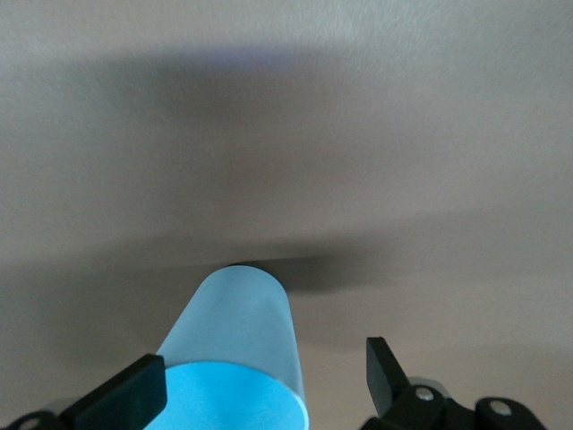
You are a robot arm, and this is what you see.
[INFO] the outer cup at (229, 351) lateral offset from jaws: 1.2 centimeters to the left
